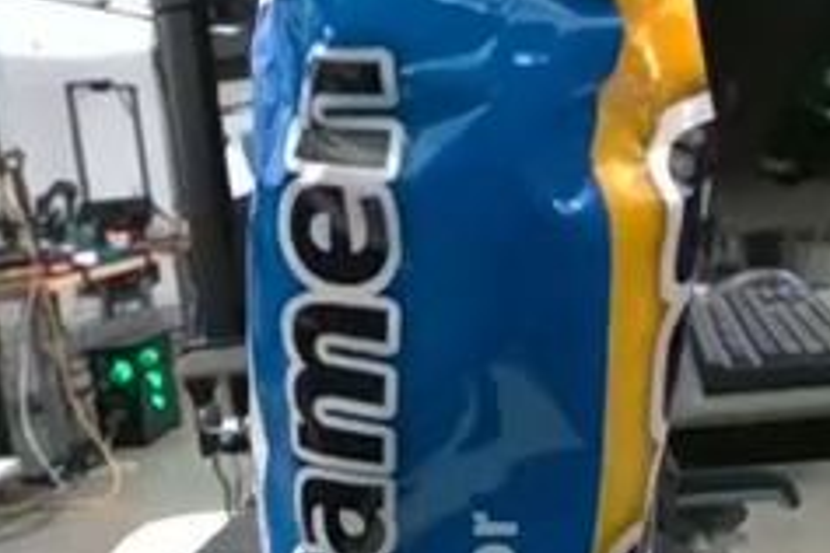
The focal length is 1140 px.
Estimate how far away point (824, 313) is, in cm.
113.4
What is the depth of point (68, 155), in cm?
556.6
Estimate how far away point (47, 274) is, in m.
4.87
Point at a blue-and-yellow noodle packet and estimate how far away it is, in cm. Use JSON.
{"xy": [481, 47], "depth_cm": 6.3}
